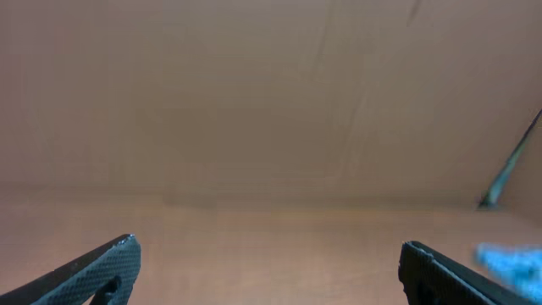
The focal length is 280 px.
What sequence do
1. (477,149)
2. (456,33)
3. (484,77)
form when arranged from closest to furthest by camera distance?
1. (456,33)
2. (484,77)
3. (477,149)

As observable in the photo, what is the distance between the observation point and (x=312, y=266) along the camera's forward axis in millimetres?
516

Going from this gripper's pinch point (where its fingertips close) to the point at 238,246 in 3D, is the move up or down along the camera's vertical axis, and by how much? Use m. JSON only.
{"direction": "down", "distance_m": 0.149}

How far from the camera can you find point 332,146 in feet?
2.209

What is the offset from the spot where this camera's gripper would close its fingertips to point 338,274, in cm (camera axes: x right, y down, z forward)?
(12.4, 19.0, 41.2)

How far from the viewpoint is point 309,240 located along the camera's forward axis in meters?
0.595

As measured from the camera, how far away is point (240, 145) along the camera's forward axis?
621mm

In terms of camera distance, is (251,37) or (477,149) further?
(477,149)

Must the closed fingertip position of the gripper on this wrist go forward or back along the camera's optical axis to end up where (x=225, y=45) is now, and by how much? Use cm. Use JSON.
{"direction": "forward", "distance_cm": 42.7}

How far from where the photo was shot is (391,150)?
0.721m

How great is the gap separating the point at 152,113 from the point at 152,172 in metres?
0.136

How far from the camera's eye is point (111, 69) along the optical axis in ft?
1.654

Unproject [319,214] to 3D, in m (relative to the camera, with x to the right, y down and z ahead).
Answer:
(0.123, 0.158, 0.708)

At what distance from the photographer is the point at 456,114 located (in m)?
0.717

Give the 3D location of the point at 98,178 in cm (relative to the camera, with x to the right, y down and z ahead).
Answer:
(-37.5, 5.4, 59.1)

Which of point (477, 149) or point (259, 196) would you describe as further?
point (477, 149)

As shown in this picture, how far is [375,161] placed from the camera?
72.5cm

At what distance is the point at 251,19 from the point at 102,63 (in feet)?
0.928

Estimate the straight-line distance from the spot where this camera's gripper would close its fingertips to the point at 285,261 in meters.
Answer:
0.456

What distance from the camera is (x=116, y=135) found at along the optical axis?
558 mm

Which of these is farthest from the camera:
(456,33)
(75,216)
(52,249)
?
(456,33)

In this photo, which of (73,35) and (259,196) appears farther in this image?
(259,196)

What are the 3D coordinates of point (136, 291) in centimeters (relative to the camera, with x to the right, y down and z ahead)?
(-20.0, 20.3, 40.3)

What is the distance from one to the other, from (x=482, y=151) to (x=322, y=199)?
501 millimetres

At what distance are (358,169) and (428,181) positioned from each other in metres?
0.245

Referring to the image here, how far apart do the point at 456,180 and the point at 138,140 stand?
34.71 inches

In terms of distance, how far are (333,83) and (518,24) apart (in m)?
0.475
